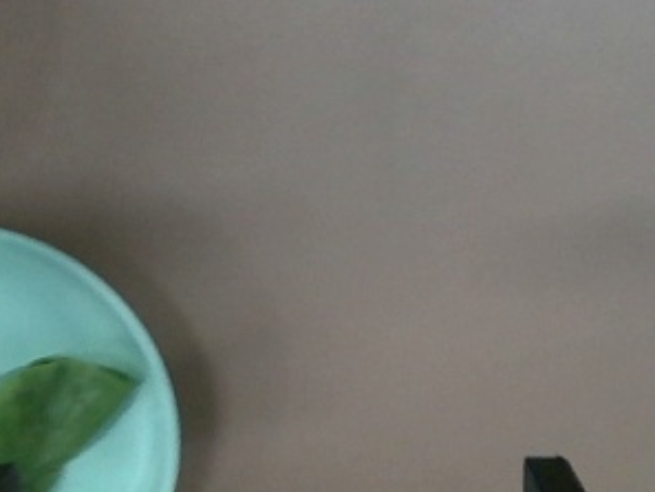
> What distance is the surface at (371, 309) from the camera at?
approx. 16.1 in
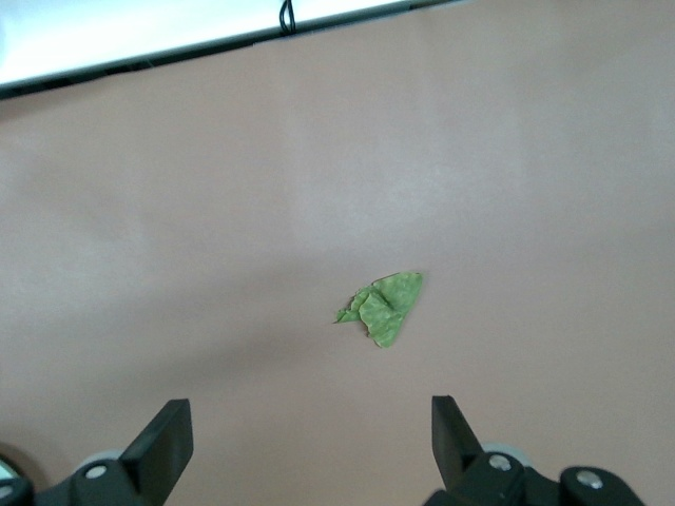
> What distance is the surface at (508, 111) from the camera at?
approx. 22.4 in
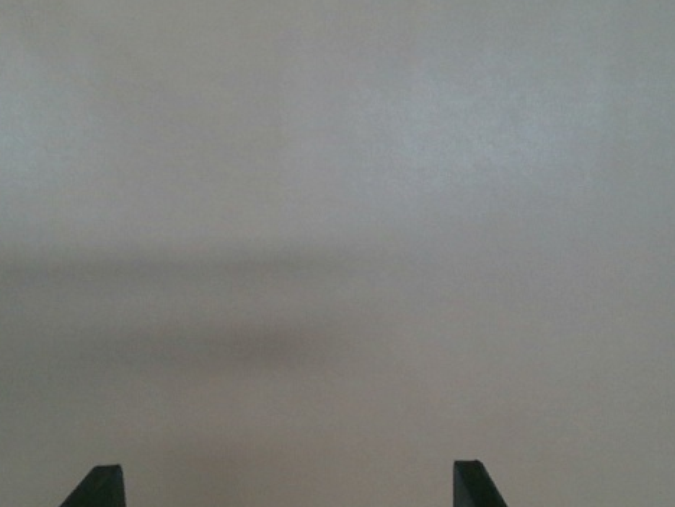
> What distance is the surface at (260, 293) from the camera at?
approx. 24.6 in
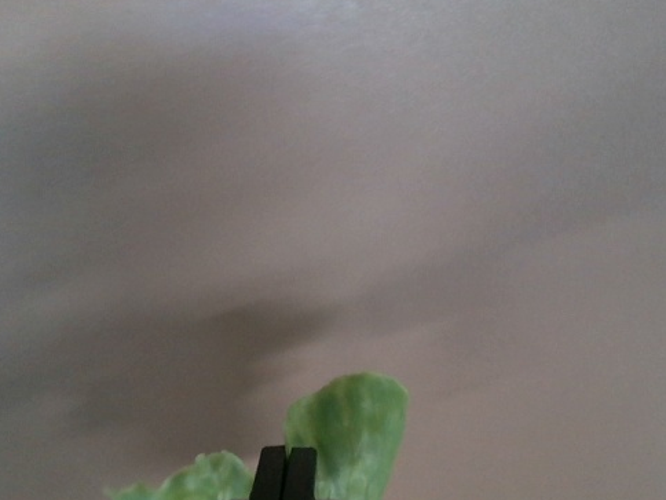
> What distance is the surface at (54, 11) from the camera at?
approx. 8.4 in
